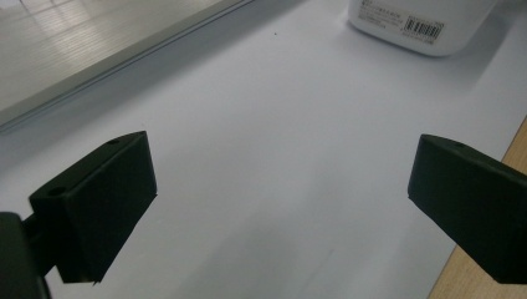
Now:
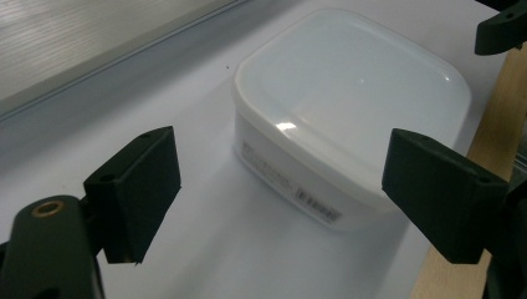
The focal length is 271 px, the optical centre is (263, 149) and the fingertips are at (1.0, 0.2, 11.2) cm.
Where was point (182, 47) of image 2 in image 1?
[234, 21]
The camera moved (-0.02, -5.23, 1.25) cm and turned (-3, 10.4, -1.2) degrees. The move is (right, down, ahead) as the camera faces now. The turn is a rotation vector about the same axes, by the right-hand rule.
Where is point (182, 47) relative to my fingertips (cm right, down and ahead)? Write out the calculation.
Match in image 1: (234, 21)
Lens distortion: small
With the camera's turn undone = (234, 21) rotated by (3, -10.4, 1.2) degrees = (184, -3)
Shift in y = -3 - 47 = -50 px
Pixels from centre = -3 - 149 = -152 px
Depth = (focal length · move down - pixels from centre · move ahead) / shift = (271 · (-5.23) - (-152) · 1.25) / (-50) = (-1417.33 - (-190)) / (-50) = -1227.33 / (-50) = 24.5 cm
Right of the camera ≈ -7.5 cm
Down from the camera ≈ -9.3 cm
From the fingertips = (right, down, depth) - fingertips = (-7.5, -9.3, 24.5) - (1.0, 0.2, 11.2) = (-8.5, -9.5, 13.3) cm
Is that point where the fingertips would close? no
